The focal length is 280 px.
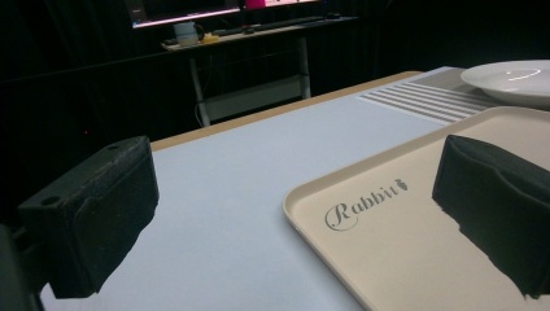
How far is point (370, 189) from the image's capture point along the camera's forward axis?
0.961 ft

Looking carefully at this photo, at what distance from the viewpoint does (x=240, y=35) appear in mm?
1339

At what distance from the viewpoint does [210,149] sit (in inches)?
17.16

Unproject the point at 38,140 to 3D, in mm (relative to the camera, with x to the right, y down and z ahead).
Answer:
(-1221, -78, 1439)

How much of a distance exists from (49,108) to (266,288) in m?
1.689

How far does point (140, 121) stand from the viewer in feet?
5.577

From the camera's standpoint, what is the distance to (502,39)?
1.069 meters

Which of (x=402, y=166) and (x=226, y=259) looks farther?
(x=402, y=166)

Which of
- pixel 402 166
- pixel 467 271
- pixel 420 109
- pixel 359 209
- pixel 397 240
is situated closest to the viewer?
pixel 467 271

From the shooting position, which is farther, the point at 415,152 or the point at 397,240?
the point at 415,152

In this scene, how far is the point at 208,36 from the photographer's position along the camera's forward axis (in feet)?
4.324

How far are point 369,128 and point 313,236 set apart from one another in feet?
0.798

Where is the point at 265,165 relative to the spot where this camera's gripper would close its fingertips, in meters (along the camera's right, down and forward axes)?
(-0.023, 0.010, 0.260)

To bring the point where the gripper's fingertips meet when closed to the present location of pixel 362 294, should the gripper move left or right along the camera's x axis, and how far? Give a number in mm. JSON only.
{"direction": "right", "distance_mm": 47}

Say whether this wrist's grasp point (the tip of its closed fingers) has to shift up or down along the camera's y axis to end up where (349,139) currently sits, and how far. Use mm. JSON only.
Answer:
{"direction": "up", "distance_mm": 26}

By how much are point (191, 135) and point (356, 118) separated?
1.007 feet

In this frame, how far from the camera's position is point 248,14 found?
1.680 m

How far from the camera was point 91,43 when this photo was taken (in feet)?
4.684

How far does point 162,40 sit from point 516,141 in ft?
5.417

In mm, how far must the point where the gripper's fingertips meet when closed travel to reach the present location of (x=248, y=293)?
140

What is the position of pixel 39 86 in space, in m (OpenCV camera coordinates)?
(-0.863, -0.255, 1.023)

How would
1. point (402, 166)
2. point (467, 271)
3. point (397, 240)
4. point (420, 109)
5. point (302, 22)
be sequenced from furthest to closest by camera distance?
point (302, 22)
point (420, 109)
point (402, 166)
point (397, 240)
point (467, 271)

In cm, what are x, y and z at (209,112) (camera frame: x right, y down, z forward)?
(-42.2, -28.1, 180.9)

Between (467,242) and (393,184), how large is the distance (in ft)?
0.295

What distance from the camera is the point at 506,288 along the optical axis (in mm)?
182

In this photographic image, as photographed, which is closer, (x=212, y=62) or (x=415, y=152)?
(x=415, y=152)

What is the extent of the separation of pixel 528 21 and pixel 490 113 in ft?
2.967
